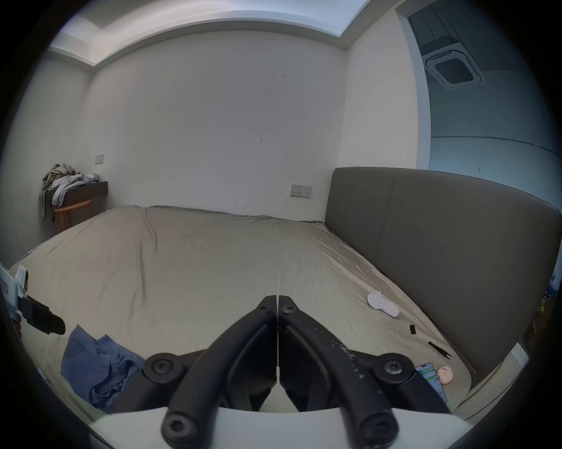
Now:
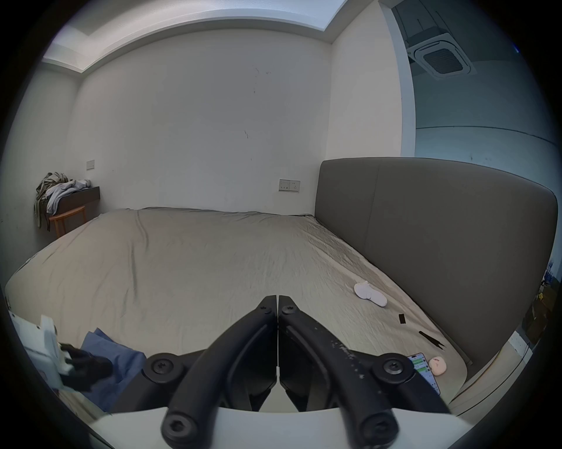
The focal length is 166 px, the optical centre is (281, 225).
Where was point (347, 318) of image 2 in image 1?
[361, 328]
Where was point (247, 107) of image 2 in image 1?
[262, 110]
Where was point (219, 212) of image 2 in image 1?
[229, 214]
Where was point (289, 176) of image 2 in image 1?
[301, 181]
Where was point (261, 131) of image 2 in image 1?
[275, 135]
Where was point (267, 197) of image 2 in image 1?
[278, 201]
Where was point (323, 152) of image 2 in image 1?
[336, 159]
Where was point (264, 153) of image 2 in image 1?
[277, 158]
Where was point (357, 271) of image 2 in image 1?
[369, 281]
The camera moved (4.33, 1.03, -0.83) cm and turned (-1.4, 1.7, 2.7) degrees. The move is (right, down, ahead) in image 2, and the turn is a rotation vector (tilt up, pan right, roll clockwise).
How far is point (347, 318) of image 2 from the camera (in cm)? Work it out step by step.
Match in image 1: (361, 328)
Lens distortion: too large to triangulate
Estimated depth: about 40.4 cm
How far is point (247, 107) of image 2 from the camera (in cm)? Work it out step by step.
Match in image 1: (262, 110)
Lens distortion: too large to triangulate
Estimated depth: about 110.4 cm
